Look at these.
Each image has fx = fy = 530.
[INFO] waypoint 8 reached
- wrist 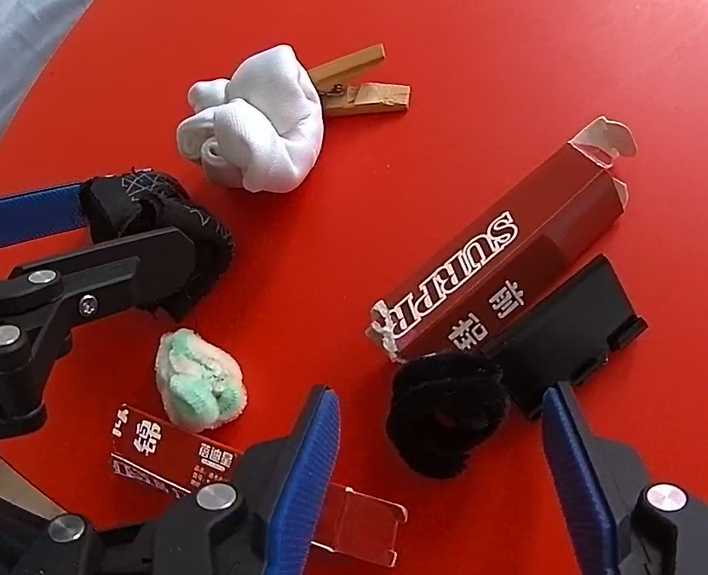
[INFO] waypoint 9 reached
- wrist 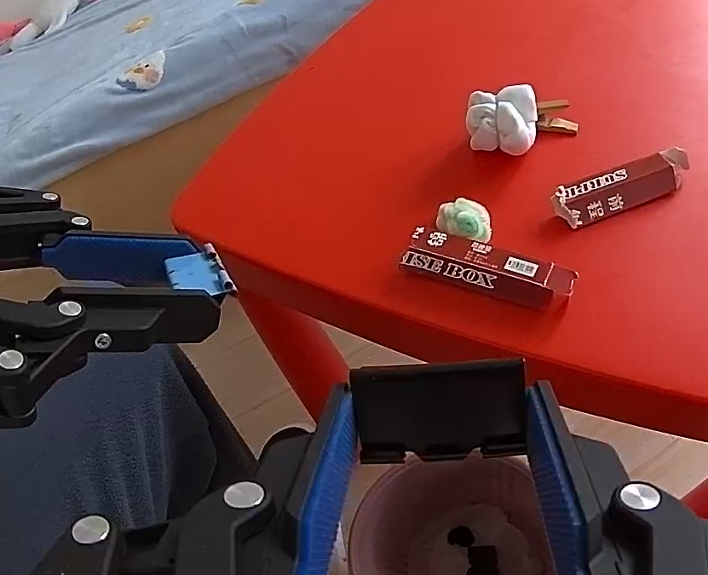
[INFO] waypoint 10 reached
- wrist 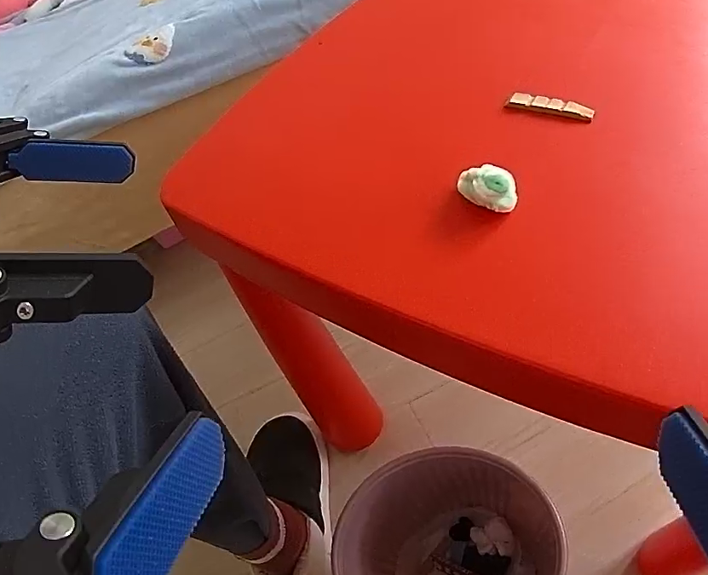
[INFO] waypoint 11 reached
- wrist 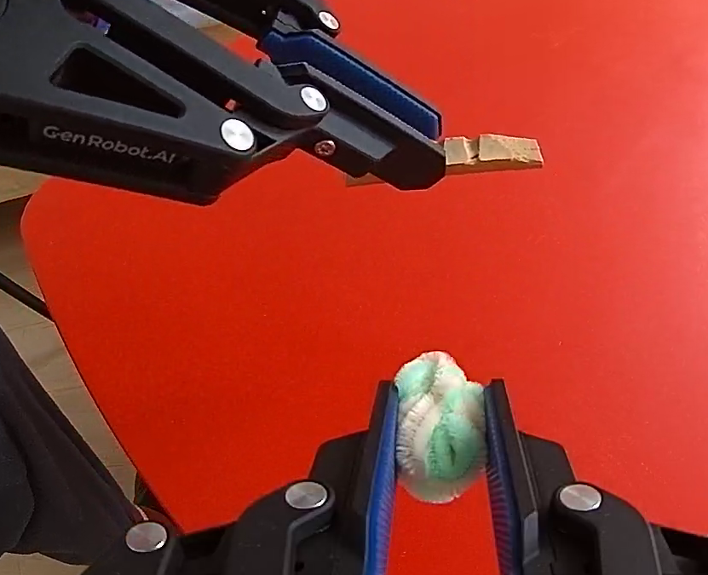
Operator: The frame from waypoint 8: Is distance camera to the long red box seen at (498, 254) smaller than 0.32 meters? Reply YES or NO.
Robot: YES
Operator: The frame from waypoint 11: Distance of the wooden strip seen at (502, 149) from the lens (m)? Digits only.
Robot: 0.149
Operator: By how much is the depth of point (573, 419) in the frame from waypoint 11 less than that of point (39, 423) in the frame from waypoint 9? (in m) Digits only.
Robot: 0.086
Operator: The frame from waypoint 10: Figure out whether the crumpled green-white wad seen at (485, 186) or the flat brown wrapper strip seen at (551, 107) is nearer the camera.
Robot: crumpled green-white wad
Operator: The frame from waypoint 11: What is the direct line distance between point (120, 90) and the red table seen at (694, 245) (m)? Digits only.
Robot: 0.236
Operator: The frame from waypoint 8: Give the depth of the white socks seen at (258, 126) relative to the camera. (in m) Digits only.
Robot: 0.149
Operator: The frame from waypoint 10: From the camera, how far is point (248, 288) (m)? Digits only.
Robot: 0.454
